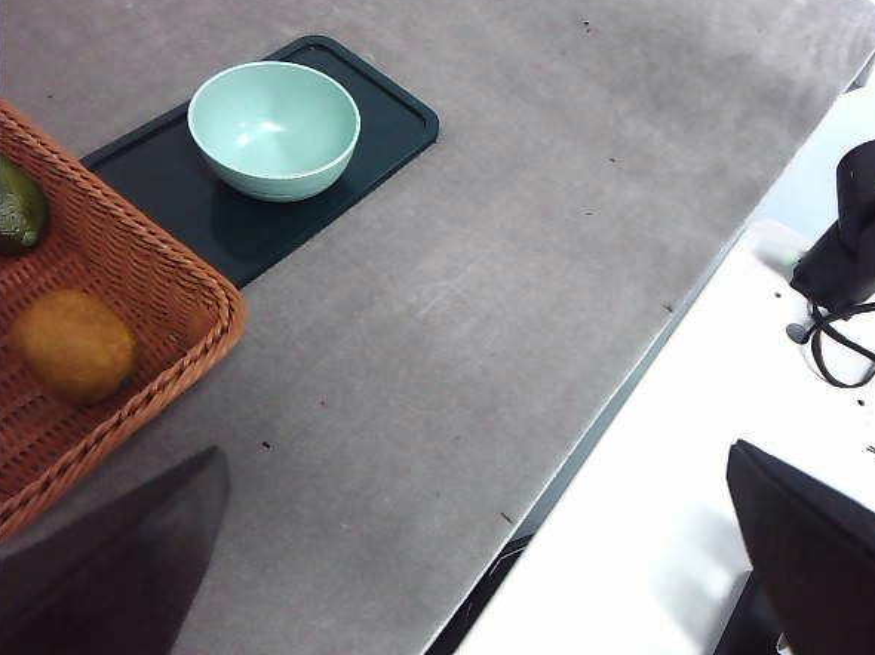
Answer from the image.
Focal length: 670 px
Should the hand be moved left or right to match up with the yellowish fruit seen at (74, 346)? left
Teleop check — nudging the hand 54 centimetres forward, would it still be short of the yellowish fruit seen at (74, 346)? no
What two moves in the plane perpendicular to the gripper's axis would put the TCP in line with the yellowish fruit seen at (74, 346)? 22.7 centimetres to the left, 8.5 centimetres down
